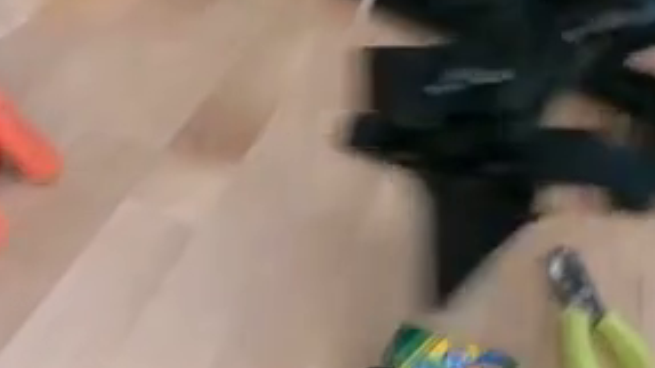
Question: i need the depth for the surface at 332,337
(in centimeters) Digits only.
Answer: 42.4

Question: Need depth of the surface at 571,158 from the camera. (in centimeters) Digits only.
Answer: 33.4

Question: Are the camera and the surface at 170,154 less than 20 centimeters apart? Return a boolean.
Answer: False

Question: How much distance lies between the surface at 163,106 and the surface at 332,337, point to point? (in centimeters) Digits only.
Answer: 21.3

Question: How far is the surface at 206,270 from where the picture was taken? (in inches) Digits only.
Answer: 17.1

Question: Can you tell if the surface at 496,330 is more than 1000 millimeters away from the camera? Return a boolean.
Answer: False

